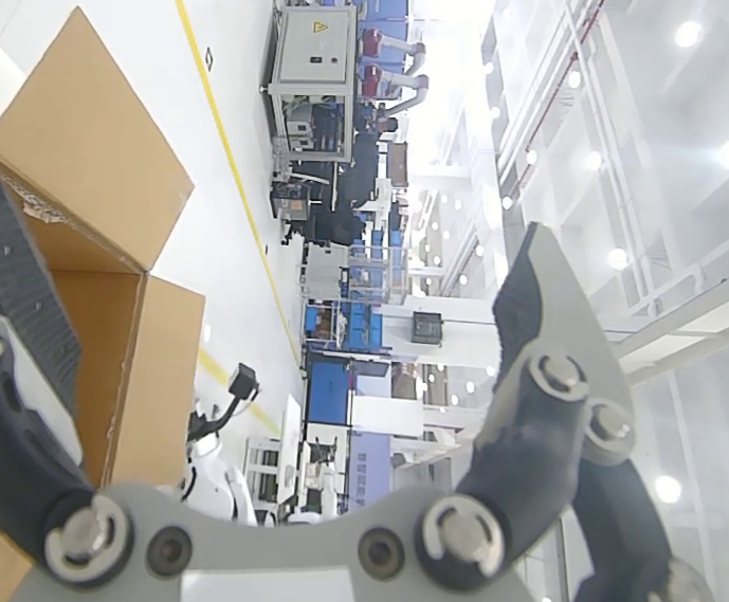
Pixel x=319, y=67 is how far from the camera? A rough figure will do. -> Roughly 4.7 m.
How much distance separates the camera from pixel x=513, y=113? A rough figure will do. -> It's roughly 7.4 m from the lens.
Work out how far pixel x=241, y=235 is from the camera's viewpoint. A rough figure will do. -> Its depth is about 4.2 m.
